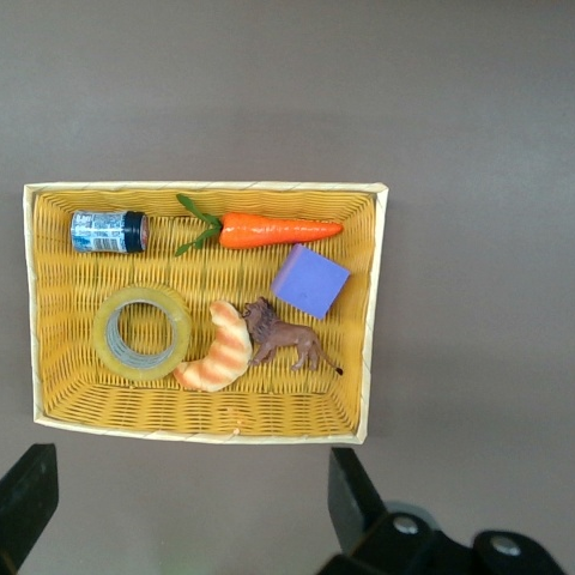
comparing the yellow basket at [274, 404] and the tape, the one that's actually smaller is the tape.
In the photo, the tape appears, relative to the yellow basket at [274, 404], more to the left.
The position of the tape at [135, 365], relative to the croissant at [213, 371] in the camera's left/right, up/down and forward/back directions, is 4 in to the left, 0 in up and 1 in back.
